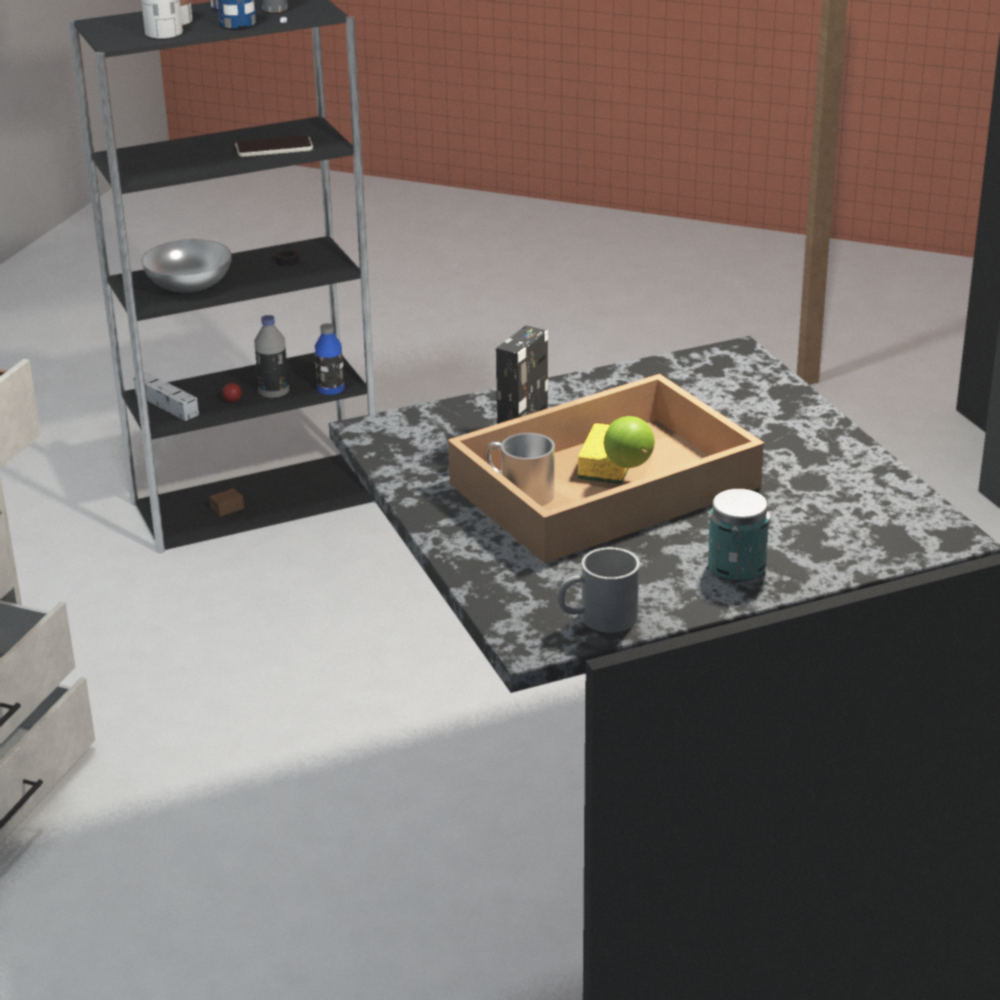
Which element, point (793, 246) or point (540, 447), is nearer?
point (540, 447)

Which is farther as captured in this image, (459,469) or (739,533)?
(459,469)

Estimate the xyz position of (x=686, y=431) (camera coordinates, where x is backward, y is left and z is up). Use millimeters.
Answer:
(-3034, -285, 105)

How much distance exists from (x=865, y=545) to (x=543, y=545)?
454 mm

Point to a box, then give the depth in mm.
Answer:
[522, 374], 2947 mm

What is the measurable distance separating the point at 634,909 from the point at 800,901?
0.25 metres

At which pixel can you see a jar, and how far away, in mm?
(738, 535), 2664 mm

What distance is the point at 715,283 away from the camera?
565.9 cm

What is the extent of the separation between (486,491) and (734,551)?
0.39 meters

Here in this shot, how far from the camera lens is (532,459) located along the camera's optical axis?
283.4cm

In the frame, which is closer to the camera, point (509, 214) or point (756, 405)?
point (756, 405)

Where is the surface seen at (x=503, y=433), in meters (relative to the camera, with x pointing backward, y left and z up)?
(-2.943, -0.005, 0.099)

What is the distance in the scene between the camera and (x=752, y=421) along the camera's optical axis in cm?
309.7

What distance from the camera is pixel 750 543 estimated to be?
2.67 m

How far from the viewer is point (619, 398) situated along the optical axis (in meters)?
3.04

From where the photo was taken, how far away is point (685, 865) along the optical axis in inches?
95.56

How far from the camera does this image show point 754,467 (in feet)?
9.51

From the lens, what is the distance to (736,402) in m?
3.15

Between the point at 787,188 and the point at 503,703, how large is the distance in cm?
249.1
